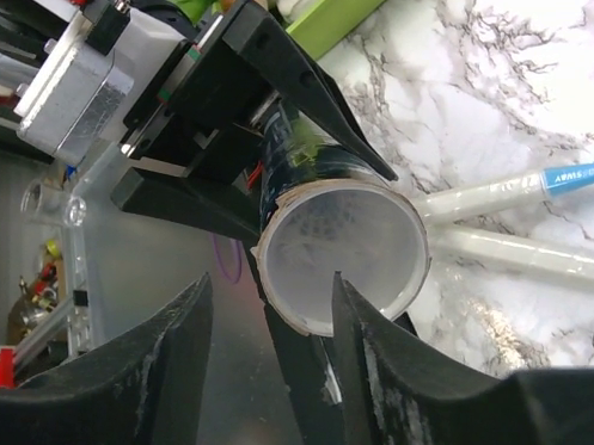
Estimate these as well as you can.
[INFO] pixel <74, 267> compared to pixel <521, 214>, nearer: pixel <521, 214>
[INFO] further back: pixel <552, 320> or pixel <306, 376>: pixel <306, 376>
[INFO] which nearer pixel <90, 178> or pixel <317, 137>: pixel <317, 137>
[INFO] depth at pixel <470, 80> (millimetres): 439
[INFO] point-to-point distance pixel <552, 320>–pixel <90, 178> (millimetres): 863
